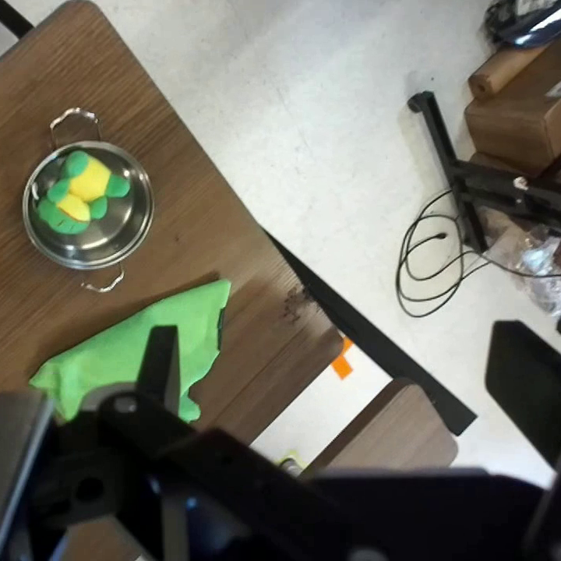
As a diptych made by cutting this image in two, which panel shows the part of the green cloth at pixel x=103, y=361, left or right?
left
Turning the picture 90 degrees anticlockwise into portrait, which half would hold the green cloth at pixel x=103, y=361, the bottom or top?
bottom
